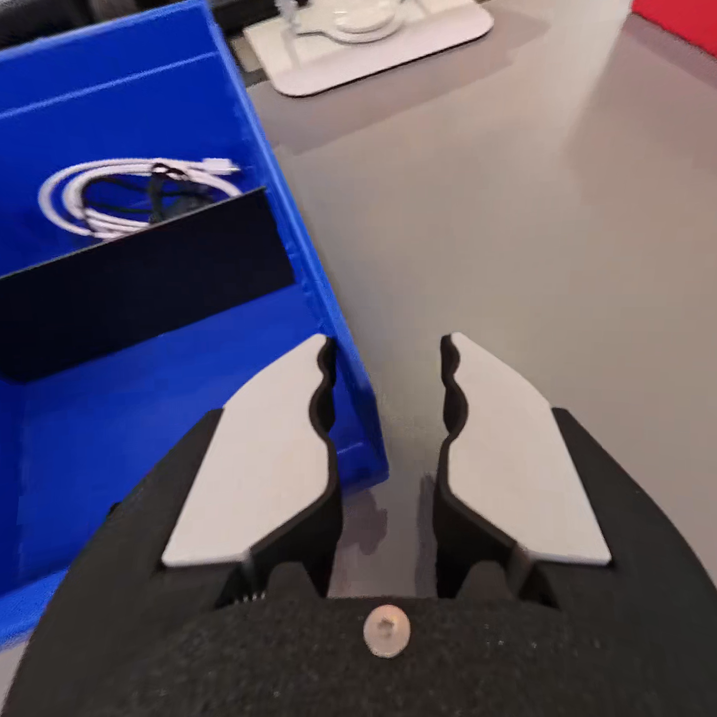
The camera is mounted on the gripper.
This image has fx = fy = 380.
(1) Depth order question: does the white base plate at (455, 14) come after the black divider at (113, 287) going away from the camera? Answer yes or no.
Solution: yes
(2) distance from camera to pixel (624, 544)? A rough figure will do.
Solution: Estimated at 0.06 meters.
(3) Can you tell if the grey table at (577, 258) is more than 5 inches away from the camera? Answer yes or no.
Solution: yes
